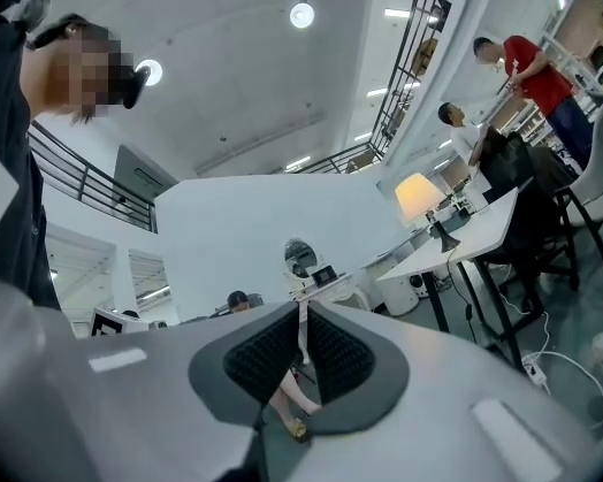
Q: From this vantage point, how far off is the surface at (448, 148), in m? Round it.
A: That's 4.25 m.
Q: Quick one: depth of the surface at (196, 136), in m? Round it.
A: Roughly 3.78 m.
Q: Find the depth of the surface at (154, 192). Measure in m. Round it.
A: The camera is 4.16 m from the surface at (154, 192).
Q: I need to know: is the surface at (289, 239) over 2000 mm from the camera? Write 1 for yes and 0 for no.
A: 1
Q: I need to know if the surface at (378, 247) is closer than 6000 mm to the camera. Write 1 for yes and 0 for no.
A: 1
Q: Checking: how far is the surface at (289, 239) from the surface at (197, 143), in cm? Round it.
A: 411 cm
